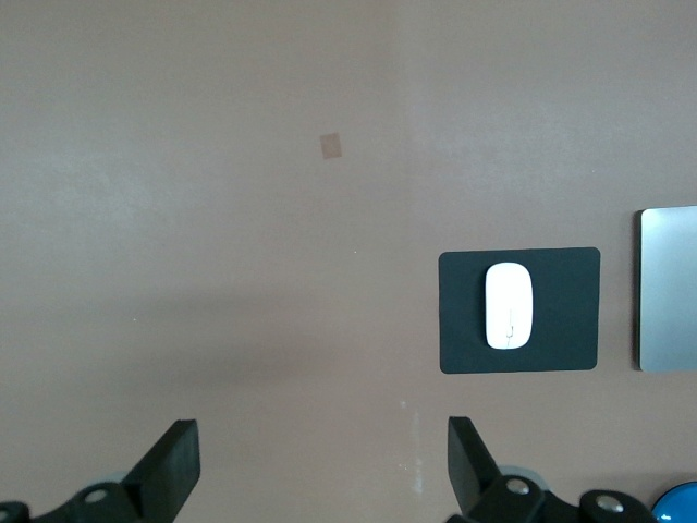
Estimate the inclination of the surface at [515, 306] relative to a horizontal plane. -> about 2°
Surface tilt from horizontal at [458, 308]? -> about 0°
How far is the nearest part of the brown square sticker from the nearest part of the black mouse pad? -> about 0.179m
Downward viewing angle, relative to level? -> about 83°
